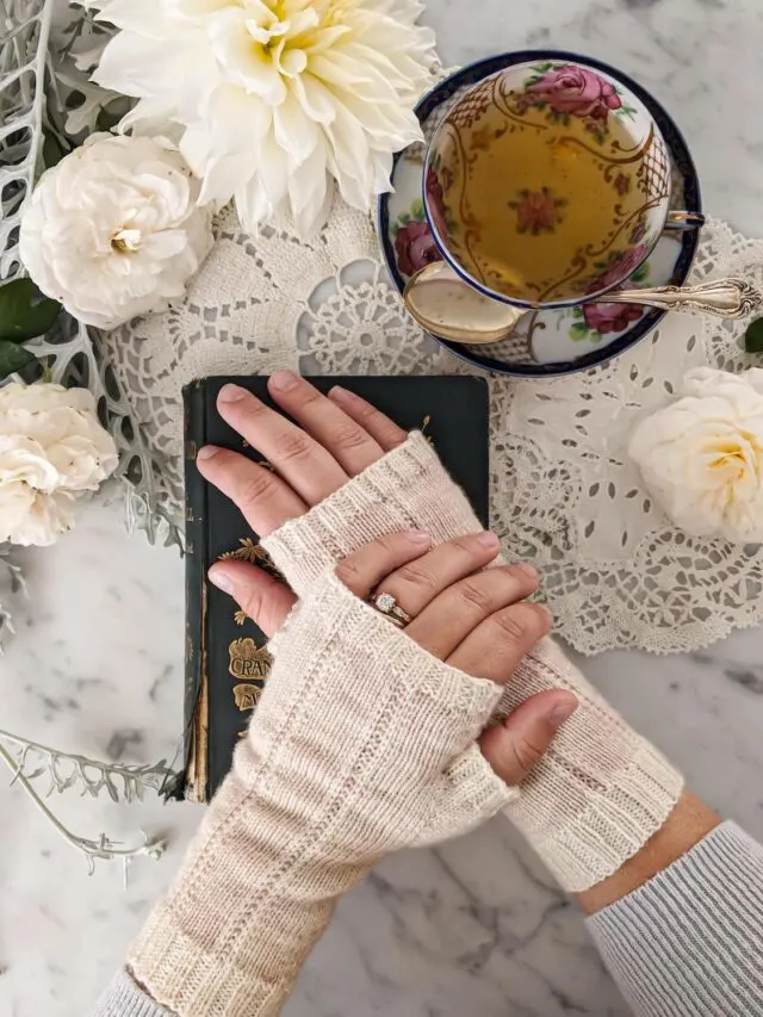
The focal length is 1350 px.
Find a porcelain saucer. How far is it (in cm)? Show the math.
Pixel: (544, 327)
Edge pixels: (398, 155), (656, 324)
Size in the image = √((656 - 398)² + (324 - 155)²) = 308 px
Actual size ≈ 12.8 cm
Distance = focal length × actual size / size in the image = 1350 × 12.8 / 308 = 56.1 cm
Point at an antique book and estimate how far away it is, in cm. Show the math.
Pixel: (229, 534)
Edge pixels: (175, 792), (422, 377)
Size in the image = √((422 - 175)² + (792 - 377)²) = 483 px
Actual size ≈ 20.1 cm
Distance = focal length × actual size / size in the image = 1350 × 20.1 / 483 = 56.2 cm
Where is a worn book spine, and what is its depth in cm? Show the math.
Pixel: (194, 599)
Edge pixels: (194, 799), (198, 380)
Size in the image = √((198 - 194)² + (799 - 380)²) = 419 px
Actual size ≈ 17.6 cm
Distance = focal length × actual size / size in the image = 1350 × 17.6 / 419 = 56.7 cm
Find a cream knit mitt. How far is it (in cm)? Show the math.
Pixel: (588, 748)
Edge pixels: (348, 483), (638, 848)
Size in the image = √((638 - 348)² + (848 - 483)²) = 466 px
Actual size ≈ 18.6 cm
Distance = focal length × actual size / size in the image = 1350 × 18.6 / 466 = 53.9 cm
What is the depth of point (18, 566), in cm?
60.1
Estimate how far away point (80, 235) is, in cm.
53.8
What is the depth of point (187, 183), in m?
0.549
